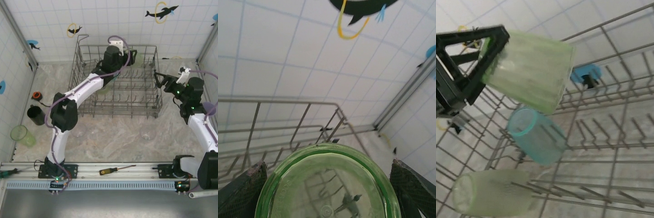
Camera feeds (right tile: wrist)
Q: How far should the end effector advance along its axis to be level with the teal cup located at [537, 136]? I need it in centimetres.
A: Close to 26.0 centimetres.
